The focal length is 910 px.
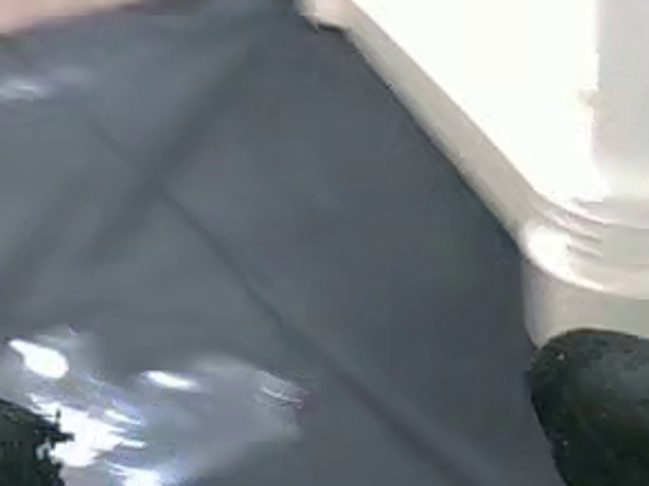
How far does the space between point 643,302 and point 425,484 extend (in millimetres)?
90

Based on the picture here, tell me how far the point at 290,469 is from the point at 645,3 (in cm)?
16.8

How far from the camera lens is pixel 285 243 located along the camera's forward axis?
41.4 centimetres

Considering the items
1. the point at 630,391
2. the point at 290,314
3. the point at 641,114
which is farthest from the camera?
the point at 290,314

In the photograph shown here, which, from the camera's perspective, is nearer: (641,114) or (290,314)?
(641,114)

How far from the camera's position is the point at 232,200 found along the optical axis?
1.500ft

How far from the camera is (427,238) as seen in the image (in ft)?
1.323

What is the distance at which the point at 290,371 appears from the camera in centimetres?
32.8

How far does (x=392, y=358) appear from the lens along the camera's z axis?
0.329m

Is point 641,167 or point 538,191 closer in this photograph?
point 641,167

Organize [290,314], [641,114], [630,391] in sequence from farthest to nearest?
1. [290,314]
2. [641,114]
3. [630,391]

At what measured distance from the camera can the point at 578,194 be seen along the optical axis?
283 mm

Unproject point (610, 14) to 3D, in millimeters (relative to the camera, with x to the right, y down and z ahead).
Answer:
(77, -61, 260)

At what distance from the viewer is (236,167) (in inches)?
19.35

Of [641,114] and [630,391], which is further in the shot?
[641,114]

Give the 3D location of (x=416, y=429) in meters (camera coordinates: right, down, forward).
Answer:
(0.030, 0.062, 0.294)

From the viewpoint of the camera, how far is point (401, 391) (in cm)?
31.2

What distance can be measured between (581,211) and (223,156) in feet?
0.866

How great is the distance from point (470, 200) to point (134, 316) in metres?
0.163

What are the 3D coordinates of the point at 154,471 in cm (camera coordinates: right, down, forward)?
(-5.5, 7.5, 28.7)

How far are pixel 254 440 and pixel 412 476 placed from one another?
2.15 inches

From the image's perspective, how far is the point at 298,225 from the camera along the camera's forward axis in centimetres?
42.8

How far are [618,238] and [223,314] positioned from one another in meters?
0.158
